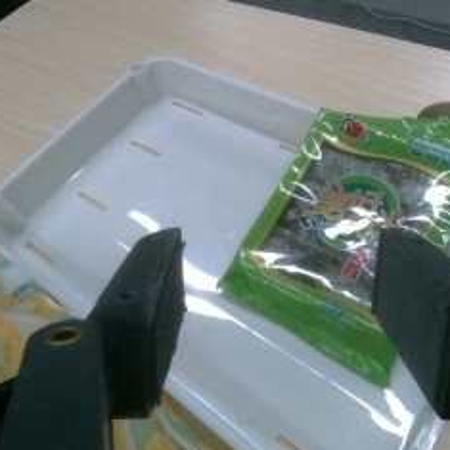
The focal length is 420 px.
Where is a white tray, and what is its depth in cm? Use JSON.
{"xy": [75, 182], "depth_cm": 34.5}
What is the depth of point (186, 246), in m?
0.294
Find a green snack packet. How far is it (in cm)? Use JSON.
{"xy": [364, 240], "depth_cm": 24.1}
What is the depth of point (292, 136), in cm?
32.2
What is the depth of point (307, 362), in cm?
23.8
